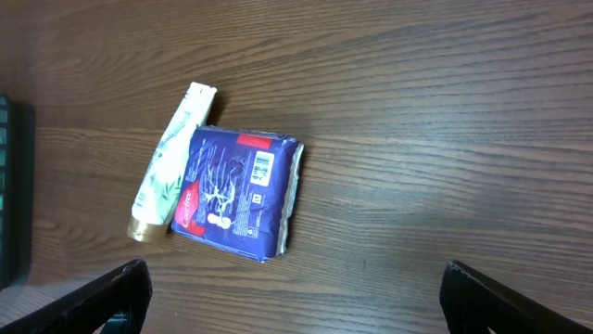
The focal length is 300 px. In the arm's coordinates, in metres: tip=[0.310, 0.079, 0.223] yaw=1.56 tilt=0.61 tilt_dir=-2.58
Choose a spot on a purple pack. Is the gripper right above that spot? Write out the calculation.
Purple pack: at (235, 203)
Where the gripper would land: (373, 215)
Offset right in the picture ≈ -0.130 m
Offset up in the picture ≈ 0.011 m
Picture right, in the arm's axes = (cos(yaw), sin(yaw)) = (cos(1.56), sin(1.56)) = (0.011, 1.000)
Picture up, in the arm's axes = (-sin(yaw), cos(yaw)) = (-1.000, 0.011)
Move = offset right × picture right + offset up × picture up = -0.130 × (0.011, 1.000) + 0.011 × (-1.000, 0.011) = (-0.012, -0.130) m
Target = tip + move = (0.310, 0.079) + (-0.012, -0.130) = (0.298, -0.051) m
Length of the move = √((-0.012)² + (-0.130)²) = 0.131 m
Lined up (within 0.02 m)? 0.131 ≥ 0.02, so no
